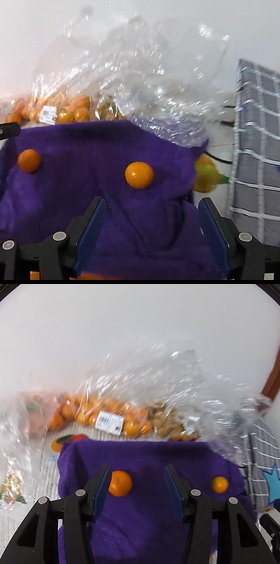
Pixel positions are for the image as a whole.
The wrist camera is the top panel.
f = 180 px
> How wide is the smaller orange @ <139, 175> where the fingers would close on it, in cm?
3.6
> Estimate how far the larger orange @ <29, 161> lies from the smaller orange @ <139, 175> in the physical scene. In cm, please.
18.4
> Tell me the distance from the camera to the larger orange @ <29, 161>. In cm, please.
24.6
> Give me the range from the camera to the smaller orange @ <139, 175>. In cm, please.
21.6
